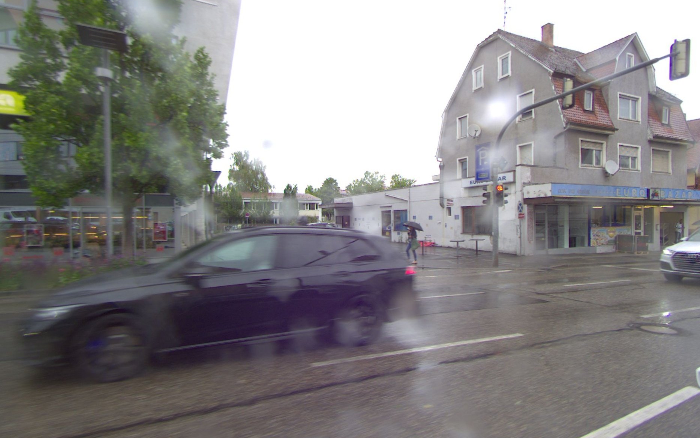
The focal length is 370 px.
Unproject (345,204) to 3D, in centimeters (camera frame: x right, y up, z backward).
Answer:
(-44, 138, -3747)

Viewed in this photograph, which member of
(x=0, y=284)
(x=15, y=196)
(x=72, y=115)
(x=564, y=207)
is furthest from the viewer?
(x=564, y=207)

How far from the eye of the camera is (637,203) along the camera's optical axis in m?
21.9

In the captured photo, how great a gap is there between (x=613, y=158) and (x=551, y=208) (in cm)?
543

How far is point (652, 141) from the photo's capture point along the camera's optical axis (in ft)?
74.5

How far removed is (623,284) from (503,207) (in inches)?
376

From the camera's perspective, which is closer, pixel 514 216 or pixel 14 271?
pixel 14 271

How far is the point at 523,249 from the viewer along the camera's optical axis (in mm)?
17953

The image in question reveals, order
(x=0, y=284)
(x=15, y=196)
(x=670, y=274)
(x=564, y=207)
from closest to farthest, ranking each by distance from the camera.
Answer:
(x=0, y=284), (x=670, y=274), (x=15, y=196), (x=564, y=207)

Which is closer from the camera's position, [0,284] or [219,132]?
[0,284]

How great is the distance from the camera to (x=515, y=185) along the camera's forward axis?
18043 millimetres

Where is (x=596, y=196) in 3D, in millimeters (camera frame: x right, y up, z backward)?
(12084, 1068, -17889)

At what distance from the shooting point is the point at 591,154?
20.4 meters

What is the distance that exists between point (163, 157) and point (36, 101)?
403 cm

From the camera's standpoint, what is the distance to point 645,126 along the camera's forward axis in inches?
875

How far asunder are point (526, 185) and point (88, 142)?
17.7 m

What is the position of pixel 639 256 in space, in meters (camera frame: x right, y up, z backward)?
(13.90, -1.72, -17.45)

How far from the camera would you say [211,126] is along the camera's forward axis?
12647 mm

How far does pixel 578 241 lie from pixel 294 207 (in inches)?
2551

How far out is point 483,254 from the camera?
17553 mm

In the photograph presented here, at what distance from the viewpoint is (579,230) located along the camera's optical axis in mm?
20098

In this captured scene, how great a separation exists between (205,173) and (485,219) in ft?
58.2

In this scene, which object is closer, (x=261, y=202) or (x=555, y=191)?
(x=555, y=191)
